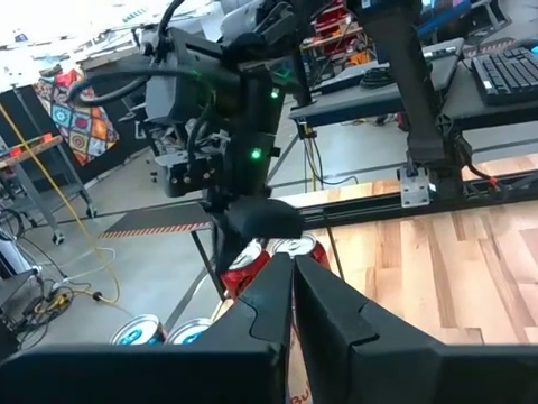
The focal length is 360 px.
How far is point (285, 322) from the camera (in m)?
0.065
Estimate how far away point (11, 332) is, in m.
2.375
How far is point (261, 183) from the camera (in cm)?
36.2
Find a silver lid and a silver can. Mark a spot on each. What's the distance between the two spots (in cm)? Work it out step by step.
Silver lid: pixel (239, 264), depth ≈ 42.7 cm
Silver can: pixel (189, 326), depth ≈ 34.1 cm
Gap in the image plane ≈ 6.1 cm
Depth gap = 42.7 − 34.1 = 8.6 cm
Total distance = √(gap in the image plane² + depth gap²) = √(6.1² + 8.6²) = 10.5 cm
